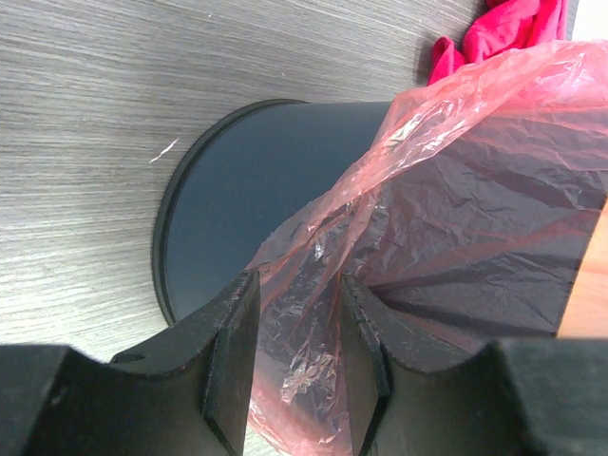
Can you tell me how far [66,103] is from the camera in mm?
230

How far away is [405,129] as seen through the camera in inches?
5.49

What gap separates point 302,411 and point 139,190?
0.19 m

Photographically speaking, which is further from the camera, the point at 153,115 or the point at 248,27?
the point at 248,27

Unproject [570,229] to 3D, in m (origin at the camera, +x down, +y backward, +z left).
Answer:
(0.000, -0.109, -0.071)

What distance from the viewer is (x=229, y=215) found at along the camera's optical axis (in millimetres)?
227

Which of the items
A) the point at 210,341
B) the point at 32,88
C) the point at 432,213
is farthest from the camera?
the point at 32,88

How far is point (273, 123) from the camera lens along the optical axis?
254mm

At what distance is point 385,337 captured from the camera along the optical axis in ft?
0.28

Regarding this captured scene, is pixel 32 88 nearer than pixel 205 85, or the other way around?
pixel 32 88

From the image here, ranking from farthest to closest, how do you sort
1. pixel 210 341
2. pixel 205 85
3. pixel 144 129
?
pixel 205 85
pixel 144 129
pixel 210 341

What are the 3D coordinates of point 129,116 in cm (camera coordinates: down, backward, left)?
(-6.9, -25.3, 10.8)

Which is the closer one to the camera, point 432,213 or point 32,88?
point 432,213

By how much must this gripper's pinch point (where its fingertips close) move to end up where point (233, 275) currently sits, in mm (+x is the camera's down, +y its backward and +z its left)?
(6, -69, 35)

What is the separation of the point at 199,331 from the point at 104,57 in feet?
0.70

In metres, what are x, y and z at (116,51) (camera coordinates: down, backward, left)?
(-0.104, -0.242, 0.111)

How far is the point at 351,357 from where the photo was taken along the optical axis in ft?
0.36

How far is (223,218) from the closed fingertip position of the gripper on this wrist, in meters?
0.09

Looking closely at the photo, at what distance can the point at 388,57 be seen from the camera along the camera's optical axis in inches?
15.47

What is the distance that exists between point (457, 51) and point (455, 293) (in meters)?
0.39

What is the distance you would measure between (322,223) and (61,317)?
0.20m

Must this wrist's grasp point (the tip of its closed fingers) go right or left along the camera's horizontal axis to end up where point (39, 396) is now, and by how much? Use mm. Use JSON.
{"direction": "left", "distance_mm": 19}

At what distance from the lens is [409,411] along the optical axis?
0.05 meters

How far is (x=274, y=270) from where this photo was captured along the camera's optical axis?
14.5 cm

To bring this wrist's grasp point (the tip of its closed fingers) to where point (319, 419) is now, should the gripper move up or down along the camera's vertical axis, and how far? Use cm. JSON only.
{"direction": "down", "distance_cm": 4.6}

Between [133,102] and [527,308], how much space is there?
24.1 centimetres

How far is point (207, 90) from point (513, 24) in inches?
14.73
